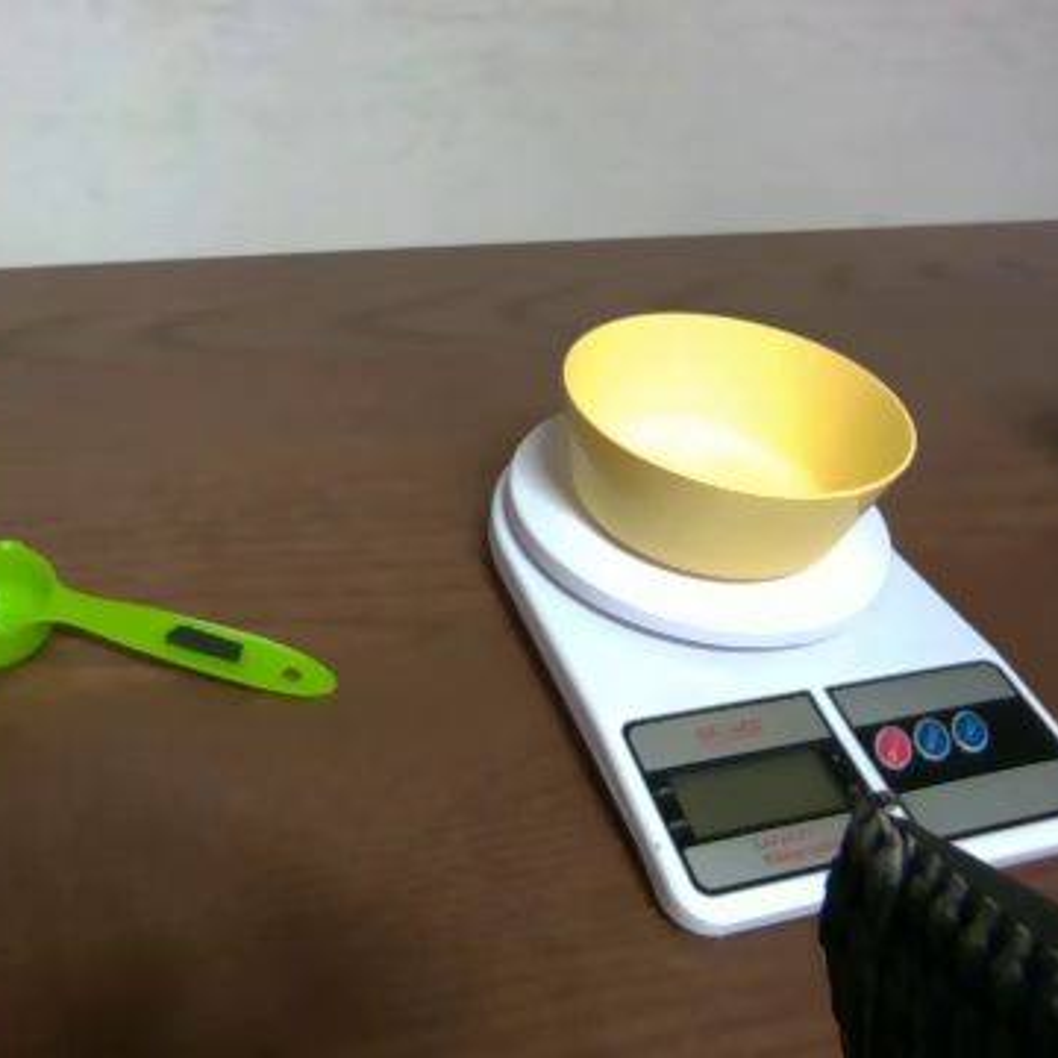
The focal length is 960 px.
line length the yellow bowl located at (742, 445) to the white scale located at (768, 695) (inches):
4.6
depth of the yellow bowl located at (742, 445) (inches):
15.0
the yellow bowl located at (742, 445) breadth (inches):
4.5
